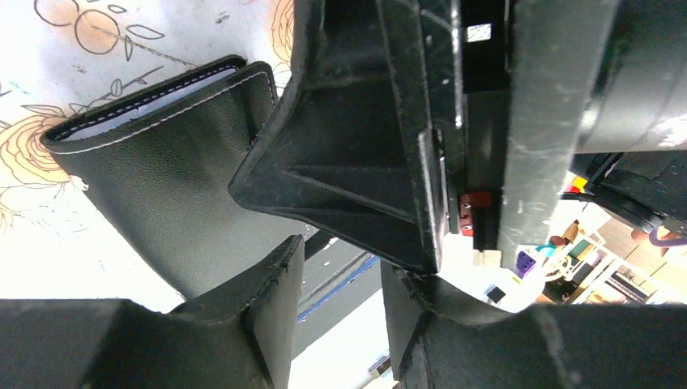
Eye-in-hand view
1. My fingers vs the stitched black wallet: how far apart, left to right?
The TCP must translate sideways to align with the stitched black wallet, by 6.2cm to the left.
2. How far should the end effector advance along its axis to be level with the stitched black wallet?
The stitched black wallet lies ahead of the gripper tips, along the gripper axis, by 0.7cm.
